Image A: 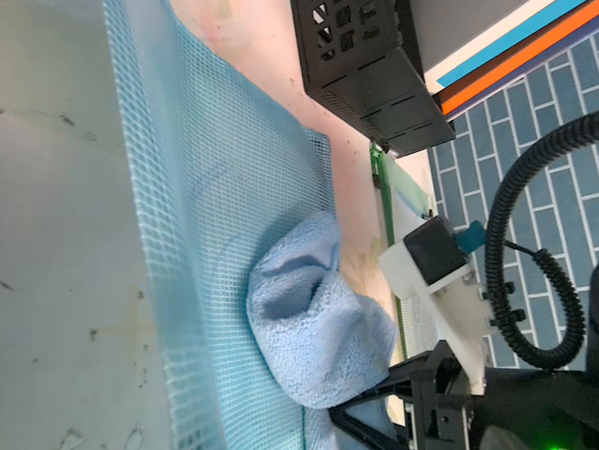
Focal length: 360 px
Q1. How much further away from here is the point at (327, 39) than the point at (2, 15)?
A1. About 17.8cm

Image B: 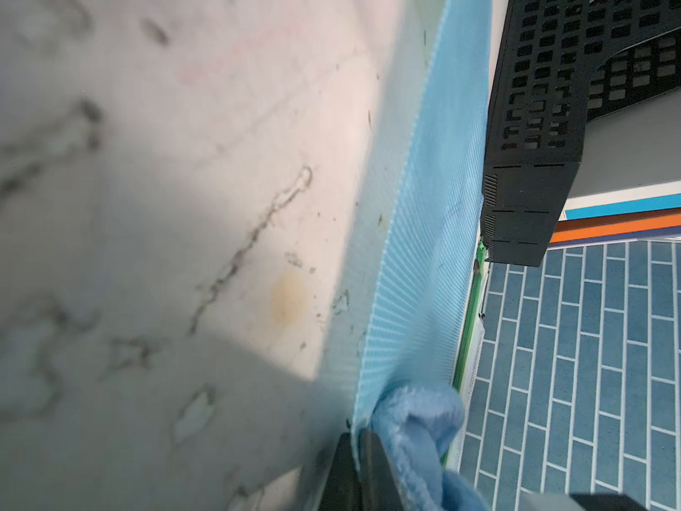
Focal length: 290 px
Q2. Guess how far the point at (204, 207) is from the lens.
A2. About 4.8cm

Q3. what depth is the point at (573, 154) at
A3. About 26.0cm

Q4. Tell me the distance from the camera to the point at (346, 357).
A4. About 9.2cm

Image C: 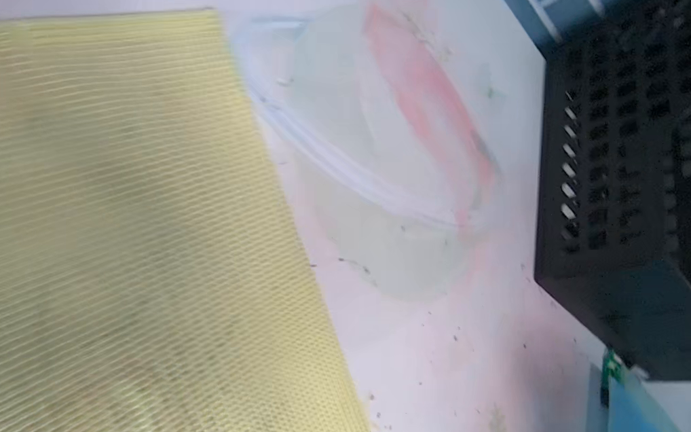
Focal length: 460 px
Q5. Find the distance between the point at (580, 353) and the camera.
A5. About 46.3cm

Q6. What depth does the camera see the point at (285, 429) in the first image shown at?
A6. About 20.4cm

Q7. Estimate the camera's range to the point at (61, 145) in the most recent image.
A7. About 17.0cm

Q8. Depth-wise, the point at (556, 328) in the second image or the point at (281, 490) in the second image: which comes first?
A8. The point at (281, 490) in the second image

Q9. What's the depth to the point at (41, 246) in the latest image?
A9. About 15.5cm

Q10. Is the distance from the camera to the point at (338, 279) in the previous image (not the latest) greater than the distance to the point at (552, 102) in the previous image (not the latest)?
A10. No

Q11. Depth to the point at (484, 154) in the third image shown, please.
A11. About 41.9cm

